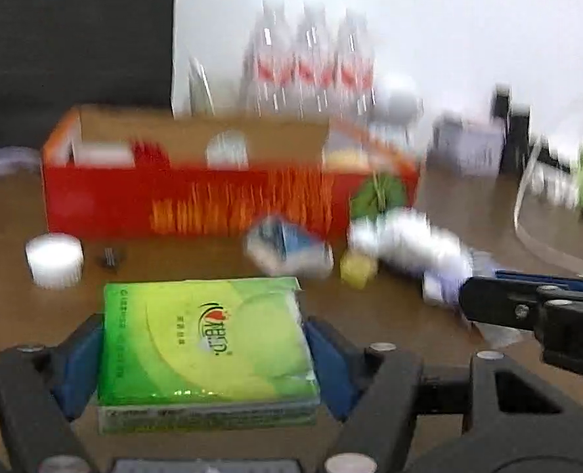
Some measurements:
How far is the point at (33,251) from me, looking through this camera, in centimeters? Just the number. 30.7
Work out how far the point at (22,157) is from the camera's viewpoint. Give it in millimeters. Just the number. 510
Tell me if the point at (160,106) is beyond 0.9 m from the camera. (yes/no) No
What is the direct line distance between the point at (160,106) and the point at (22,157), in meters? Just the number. 0.180
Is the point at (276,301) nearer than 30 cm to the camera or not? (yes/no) Yes
